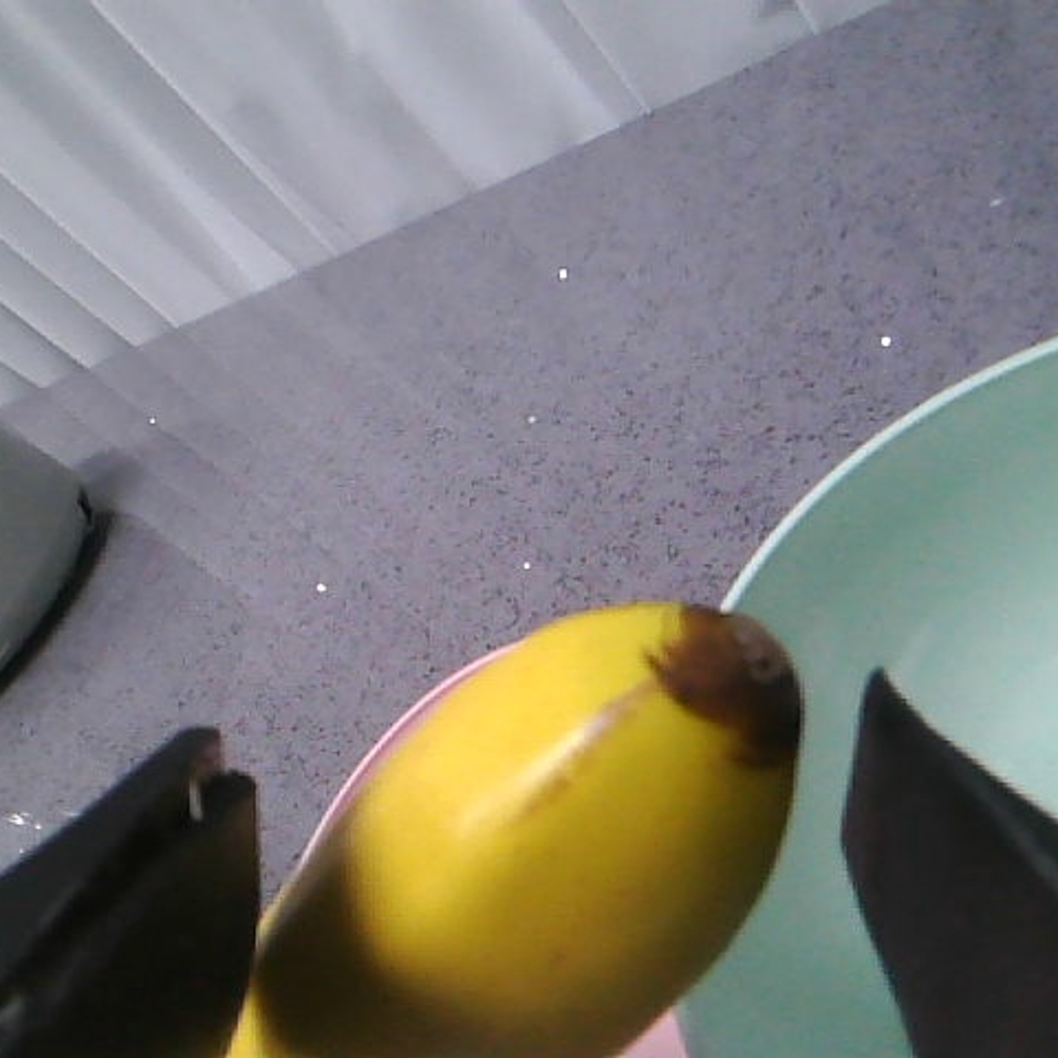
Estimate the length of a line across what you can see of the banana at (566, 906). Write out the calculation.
Real size ~ 3.6 cm
Opposite edges: (394, 749), (671, 1002)
Apparent size = sqrt((671 - 394)**2 + (1002 - 749)**2) = 375 px
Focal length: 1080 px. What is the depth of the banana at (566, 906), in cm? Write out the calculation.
Distance = focal length * real size / apparent size = 1080 * 3.6 / 375 = 10.4 cm
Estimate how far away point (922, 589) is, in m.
0.267
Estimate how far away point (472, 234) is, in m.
0.742
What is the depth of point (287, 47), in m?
0.733
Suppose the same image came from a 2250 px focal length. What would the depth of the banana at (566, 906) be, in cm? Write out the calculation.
Distance = focal length * real size / apparent size = 2250 * 3.6 / 375 = 21.6 cm
